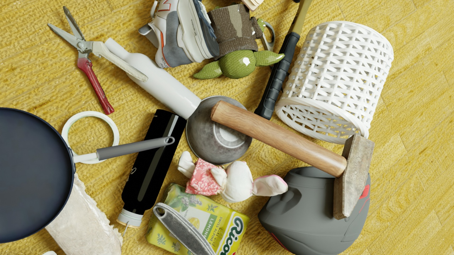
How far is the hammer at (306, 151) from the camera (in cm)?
58.4
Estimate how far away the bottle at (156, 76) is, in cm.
60.3
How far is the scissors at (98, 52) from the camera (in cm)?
56.9
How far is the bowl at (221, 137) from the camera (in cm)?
64.6
